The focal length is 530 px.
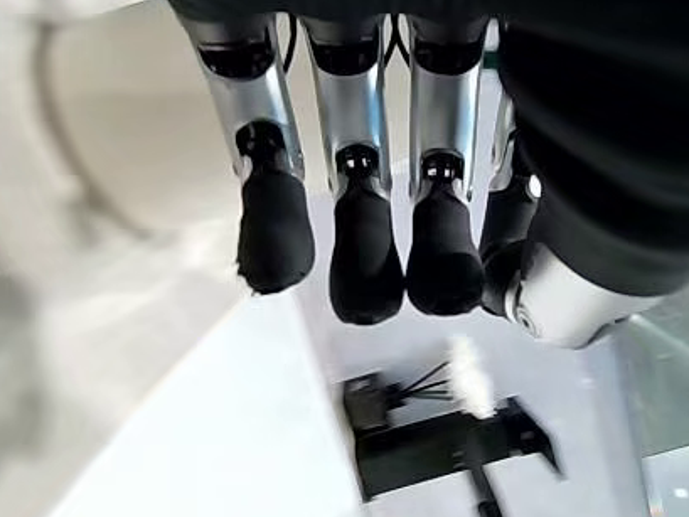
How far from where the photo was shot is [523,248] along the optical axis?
0.352 ft

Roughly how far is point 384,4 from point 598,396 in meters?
0.568

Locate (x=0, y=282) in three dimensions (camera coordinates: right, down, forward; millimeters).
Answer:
(-110, 7, 191)

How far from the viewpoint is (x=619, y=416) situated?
1.788ft

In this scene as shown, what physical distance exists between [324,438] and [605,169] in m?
0.411

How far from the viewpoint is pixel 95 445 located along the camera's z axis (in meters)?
0.255

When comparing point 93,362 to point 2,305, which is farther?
point 93,362

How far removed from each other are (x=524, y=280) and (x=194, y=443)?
1.087ft

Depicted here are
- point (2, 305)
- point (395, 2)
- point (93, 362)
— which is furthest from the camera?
point (93, 362)

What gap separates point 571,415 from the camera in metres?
0.546

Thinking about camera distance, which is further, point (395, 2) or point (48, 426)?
point (48, 426)

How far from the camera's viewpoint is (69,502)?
10.43 inches

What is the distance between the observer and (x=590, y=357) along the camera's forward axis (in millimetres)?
530

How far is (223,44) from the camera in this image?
0.118 meters

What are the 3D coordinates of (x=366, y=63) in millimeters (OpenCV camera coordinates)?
(5, -44, 118)

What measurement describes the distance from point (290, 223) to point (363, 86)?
36 mm

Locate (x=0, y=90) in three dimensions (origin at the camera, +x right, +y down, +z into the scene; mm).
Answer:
(-114, -57, 195)

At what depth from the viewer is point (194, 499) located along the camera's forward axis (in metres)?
0.394

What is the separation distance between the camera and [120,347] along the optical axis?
259mm

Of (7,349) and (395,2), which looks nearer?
(395,2)

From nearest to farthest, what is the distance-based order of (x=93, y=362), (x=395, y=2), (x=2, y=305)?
(x=395, y=2), (x=2, y=305), (x=93, y=362)

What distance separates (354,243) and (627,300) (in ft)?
0.210

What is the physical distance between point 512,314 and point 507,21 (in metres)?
0.080
